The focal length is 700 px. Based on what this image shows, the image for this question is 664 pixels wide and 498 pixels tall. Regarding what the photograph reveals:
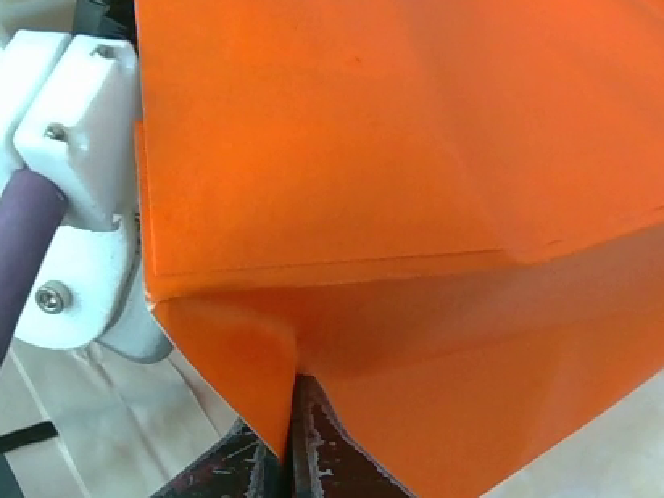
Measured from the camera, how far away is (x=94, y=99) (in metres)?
0.087

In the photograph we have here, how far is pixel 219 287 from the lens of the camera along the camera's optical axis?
0.318 feet

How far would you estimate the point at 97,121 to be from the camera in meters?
0.087

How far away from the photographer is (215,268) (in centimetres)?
9.7

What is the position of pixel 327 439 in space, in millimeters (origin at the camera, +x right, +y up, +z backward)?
(-1, -29, -103)

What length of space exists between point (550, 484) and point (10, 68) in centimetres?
28.4

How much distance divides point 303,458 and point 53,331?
0.051m

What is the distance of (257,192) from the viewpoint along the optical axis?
107 millimetres

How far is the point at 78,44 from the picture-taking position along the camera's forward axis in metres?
0.091

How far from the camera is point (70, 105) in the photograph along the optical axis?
85 mm

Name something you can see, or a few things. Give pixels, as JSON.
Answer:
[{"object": "bag", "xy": [464, 144]}]

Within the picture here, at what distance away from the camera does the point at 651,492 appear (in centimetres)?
29.0

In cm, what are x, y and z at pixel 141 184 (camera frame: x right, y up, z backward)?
(-2.7, 0.9, -9.8)

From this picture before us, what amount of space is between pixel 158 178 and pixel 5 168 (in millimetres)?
20

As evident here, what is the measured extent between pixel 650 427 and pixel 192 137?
0.876ft
